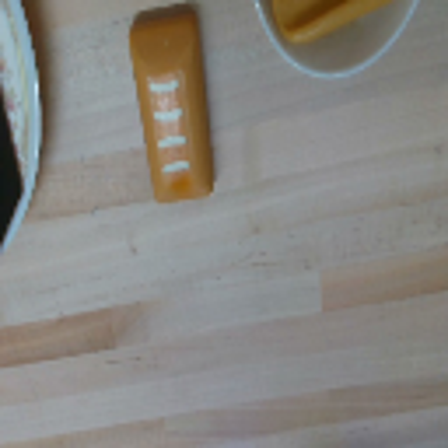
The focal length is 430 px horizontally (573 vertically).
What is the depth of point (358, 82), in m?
0.306
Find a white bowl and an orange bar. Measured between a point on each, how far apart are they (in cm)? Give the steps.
White bowl: pixel (337, 57), depth ≈ 27.3 cm
Orange bar: pixel (173, 103), depth ≈ 28.4 cm
Difference across the image ≈ 10.6 cm
Depth difference = 28.4 − 27.3 = 1.1 cm
Distance = √(difference across the image² + depth difference²) = √(10.6² + 1.1²) = 10.7 cm
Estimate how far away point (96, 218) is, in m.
0.335
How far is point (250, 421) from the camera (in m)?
0.408
